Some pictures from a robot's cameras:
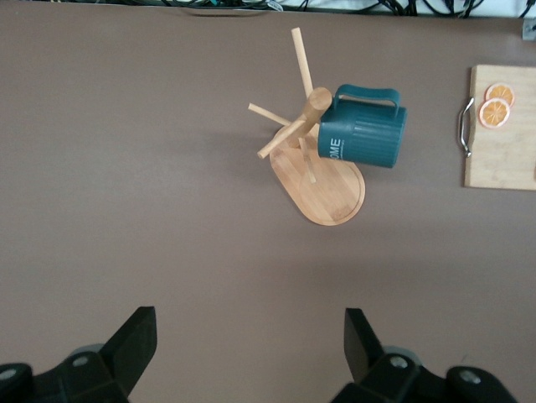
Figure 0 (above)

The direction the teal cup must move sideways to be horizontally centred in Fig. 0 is left.
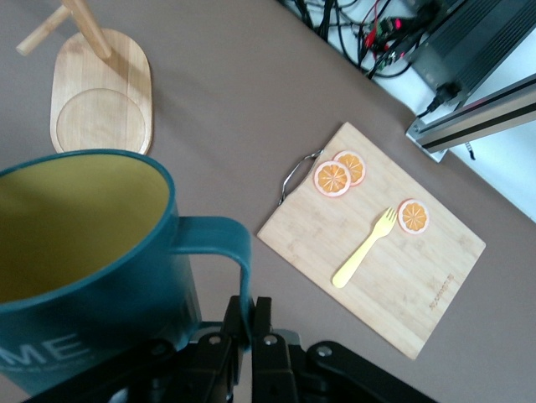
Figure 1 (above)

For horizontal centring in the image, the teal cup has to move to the right.
